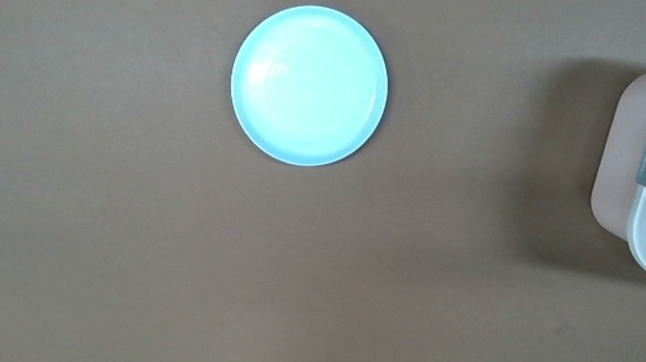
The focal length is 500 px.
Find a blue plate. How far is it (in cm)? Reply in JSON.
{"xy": [310, 78], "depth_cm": 59.6}
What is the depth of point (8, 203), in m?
0.655
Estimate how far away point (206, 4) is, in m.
0.593
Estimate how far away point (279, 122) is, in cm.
60.9
